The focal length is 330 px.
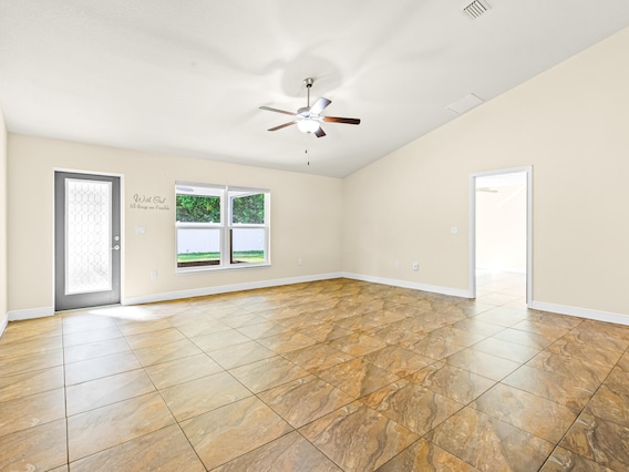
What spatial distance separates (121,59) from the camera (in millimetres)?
3296

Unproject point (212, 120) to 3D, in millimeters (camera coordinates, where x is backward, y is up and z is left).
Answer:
(-4755, 1656, 1458)

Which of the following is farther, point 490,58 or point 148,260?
point 148,260

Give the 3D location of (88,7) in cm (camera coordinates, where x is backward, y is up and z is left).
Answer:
(-267, 181, 179)

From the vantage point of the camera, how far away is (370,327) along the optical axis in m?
4.15

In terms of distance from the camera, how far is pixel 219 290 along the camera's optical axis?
6379mm

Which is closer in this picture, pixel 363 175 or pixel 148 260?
pixel 148 260

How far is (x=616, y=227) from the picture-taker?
14.0ft

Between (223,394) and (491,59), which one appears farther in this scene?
(491,59)

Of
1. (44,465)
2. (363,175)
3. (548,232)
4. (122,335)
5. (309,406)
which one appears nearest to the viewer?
(44,465)

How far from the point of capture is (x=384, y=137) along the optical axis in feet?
20.4

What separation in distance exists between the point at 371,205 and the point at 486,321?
388cm

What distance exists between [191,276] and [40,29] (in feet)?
13.3

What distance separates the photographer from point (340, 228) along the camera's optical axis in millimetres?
8379

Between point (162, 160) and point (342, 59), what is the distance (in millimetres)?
3591

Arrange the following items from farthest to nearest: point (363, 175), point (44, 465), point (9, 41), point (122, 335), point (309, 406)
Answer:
point (363, 175)
point (122, 335)
point (9, 41)
point (309, 406)
point (44, 465)

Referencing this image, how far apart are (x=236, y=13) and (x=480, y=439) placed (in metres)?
3.73

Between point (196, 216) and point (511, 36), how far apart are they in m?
5.50

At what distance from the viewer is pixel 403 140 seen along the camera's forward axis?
6.49 meters

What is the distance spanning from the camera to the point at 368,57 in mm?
3789

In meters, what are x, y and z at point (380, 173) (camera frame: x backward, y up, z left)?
(-7.34, 1.41, -1.49)

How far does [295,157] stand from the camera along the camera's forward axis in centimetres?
661

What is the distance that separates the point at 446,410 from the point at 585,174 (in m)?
4.26
